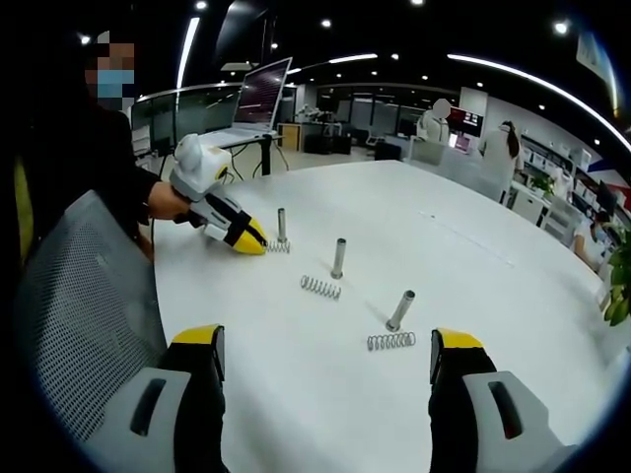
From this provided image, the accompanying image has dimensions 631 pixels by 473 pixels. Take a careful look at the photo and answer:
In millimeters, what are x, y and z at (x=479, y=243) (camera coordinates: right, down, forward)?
(377, 10, 404)

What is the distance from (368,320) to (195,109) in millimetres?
6380

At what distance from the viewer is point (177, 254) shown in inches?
11.53

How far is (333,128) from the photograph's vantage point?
4.71 m

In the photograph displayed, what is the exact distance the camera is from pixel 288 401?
0.14 m

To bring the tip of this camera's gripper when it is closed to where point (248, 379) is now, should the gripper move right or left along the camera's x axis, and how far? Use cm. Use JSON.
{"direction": "left", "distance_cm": 7.6}

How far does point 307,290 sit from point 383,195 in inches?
16.54

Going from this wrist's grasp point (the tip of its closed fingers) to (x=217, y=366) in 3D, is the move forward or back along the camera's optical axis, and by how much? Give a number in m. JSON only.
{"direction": "back", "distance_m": 0.047}

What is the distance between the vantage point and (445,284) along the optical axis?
286 mm

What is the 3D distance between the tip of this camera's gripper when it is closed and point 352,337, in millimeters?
99

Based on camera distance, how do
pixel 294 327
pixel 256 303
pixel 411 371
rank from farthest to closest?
1. pixel 256 303
2. pixel 294 327
3. pixel 411 371

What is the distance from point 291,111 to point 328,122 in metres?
1.29

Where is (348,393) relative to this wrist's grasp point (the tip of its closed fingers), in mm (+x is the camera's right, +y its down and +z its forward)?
(18, 81, 28)

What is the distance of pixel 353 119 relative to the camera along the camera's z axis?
17.204 ft

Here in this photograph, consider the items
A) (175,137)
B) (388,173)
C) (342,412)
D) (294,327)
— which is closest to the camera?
(342,412)

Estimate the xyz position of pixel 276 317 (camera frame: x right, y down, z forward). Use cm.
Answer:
(-5.5, 9.0, 22.3)

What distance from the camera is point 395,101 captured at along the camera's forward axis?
456.8 centimetres

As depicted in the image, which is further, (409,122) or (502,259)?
(409,122)

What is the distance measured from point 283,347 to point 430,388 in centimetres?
16.1

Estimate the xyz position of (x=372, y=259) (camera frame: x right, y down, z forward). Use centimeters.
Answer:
(7.7, 3.2, 32.8)

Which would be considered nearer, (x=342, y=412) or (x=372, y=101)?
(x=342, y=412)

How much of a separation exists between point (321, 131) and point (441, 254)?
5.06 m

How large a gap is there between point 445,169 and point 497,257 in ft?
3.19

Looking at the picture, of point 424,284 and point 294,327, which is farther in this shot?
point 424,284

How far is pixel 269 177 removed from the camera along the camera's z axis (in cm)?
64.6

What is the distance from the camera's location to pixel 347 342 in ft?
0.67

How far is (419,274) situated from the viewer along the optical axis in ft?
1.00
